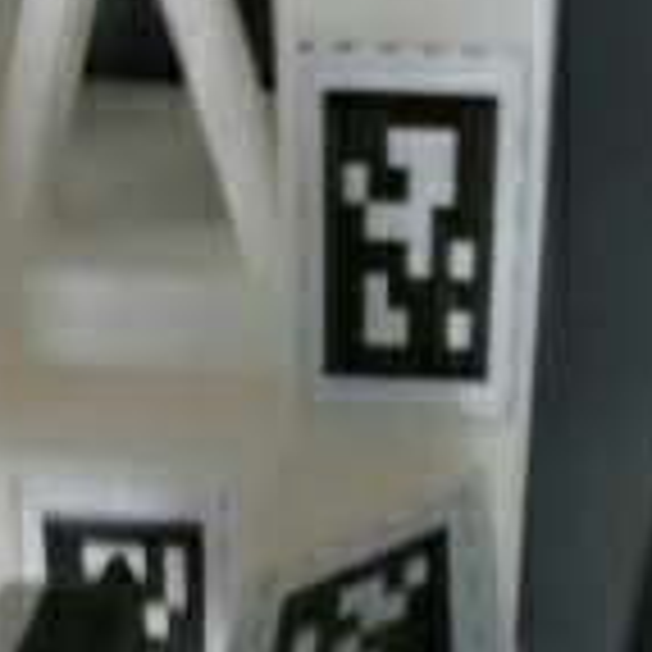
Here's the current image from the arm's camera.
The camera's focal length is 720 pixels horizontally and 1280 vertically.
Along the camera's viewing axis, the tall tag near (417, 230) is 8.1 cm out.
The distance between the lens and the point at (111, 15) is 17.8 cm.
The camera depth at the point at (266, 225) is 8.9 cm.
